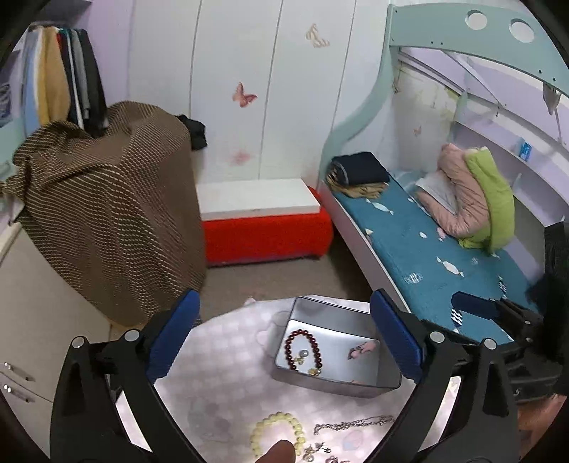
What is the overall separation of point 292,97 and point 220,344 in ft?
3.728

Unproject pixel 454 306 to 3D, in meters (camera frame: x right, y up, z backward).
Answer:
(0.177, -0.081, -0.166)

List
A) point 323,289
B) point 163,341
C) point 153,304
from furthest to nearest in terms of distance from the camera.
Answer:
point 323,289, point 153,304, point 163,341

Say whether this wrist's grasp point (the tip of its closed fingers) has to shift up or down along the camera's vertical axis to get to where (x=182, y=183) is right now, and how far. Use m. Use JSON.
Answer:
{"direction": "up", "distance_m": 0.193}

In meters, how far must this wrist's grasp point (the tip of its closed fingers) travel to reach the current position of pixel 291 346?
0.178

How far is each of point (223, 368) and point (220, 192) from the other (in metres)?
0.993

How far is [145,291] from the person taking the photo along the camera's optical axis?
1.629 feet

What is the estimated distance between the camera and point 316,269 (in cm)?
129.2

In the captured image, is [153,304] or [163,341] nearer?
[163,341]

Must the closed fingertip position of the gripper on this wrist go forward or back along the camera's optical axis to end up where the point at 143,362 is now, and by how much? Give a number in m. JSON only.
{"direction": "back", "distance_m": 0.075}

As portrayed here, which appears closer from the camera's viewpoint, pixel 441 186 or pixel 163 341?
pixel 163 341

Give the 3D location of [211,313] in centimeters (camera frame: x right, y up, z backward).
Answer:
(-36.3, -42.1, -98.8)

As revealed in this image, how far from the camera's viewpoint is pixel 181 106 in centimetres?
88.4

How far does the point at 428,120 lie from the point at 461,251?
38.81 inches

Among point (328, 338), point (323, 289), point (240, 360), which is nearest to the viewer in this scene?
point (240, 360)

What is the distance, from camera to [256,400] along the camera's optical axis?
0.200 m

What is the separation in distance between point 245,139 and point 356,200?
0.681 m

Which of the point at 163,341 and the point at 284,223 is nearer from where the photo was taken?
the point at 163,341

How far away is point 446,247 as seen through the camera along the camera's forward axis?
35.94 inches

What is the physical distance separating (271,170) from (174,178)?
2.391 ft

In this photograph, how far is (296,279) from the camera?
4.002 ft

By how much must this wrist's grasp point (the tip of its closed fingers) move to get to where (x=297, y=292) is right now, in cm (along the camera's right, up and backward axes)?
(6.7, -30.7, -102.4)

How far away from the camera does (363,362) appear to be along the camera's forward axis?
0.246 m

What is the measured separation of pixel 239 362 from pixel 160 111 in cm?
78.8

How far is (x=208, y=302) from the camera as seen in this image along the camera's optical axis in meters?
1.032

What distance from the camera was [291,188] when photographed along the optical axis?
1.215 m

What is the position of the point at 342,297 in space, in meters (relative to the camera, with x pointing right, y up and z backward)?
(0.320, -0.381, -1.146)
